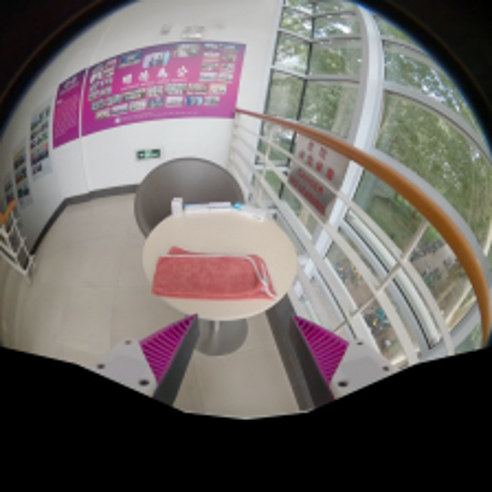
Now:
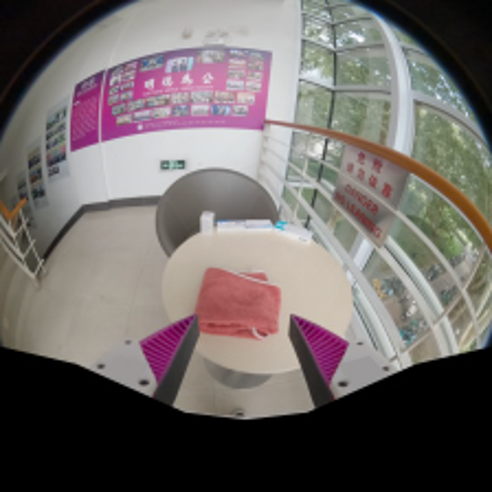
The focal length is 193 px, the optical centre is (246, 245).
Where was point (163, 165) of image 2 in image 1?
[139, 155]
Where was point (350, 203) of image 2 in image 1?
[301, 185]
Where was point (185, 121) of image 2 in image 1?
[160, 113]
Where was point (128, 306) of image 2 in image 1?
[113, 288]
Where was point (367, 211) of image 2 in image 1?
[314, 192]
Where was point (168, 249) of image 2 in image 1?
[146, 233]
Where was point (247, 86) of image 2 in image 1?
[219, 78]
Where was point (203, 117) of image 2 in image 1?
[176, 108]
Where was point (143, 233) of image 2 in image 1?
[123, 221]
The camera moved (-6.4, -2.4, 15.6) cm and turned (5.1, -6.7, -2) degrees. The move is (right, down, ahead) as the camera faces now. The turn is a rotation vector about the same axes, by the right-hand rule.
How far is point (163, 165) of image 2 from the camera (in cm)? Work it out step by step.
In image 1: (139, 155)
Lens distortion: too large to triangulate
Estimated depth ≈ 216.3 cm
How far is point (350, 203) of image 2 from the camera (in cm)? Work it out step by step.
In image 1: (301, 185)
Lens distortion: too large to triangulate
Estimated depth ≈ 74.7 cm
